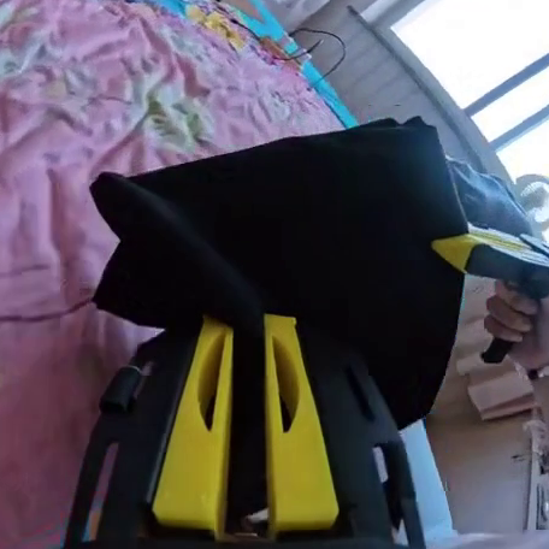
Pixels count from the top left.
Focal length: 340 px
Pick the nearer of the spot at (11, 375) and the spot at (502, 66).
spot at (11, 375)
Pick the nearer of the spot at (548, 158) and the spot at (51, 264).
spot at (51, 264)
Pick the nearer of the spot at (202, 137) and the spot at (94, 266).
spot at (94, 266)
